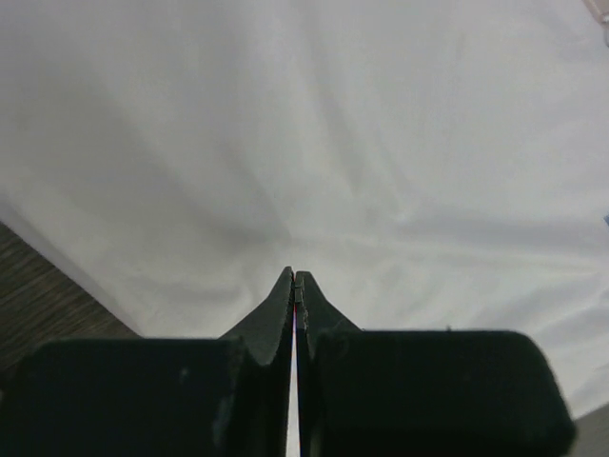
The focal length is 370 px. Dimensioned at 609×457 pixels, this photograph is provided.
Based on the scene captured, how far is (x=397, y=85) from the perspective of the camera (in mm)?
143

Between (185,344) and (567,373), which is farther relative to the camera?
(567,373)

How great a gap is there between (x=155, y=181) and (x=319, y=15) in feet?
0.283

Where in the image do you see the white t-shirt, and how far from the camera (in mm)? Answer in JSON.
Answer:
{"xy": [286, 143], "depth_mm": 147}

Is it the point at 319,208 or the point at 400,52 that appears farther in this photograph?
the point at 319,208

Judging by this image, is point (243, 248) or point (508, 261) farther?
point (508, 261)

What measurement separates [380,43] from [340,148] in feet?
0.133

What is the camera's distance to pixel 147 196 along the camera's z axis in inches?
5.84

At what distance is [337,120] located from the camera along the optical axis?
0.146 metres

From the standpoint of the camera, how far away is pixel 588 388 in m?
0.246

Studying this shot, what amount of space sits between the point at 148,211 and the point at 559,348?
0.788 feet

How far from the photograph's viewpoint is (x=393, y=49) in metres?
0.138

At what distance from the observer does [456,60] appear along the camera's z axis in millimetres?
143

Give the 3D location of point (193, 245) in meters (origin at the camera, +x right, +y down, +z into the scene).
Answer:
(-0.048, 0.006, 0.160)

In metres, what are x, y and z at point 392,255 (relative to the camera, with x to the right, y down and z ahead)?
(0.041, 0.012, 0.176)

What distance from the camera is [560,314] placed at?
20.9 centimetres

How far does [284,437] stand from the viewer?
0.071m
